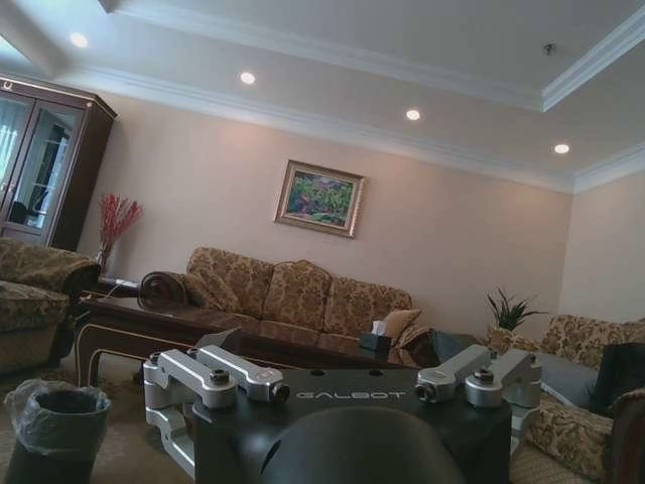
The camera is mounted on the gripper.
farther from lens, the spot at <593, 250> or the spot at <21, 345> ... the spot at <593, 250>
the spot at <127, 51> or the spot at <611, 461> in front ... the spot at <611, 461>
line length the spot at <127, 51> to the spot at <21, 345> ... 2.67 meters
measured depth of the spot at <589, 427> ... 1.43 meters
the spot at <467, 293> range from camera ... 3.76 meters
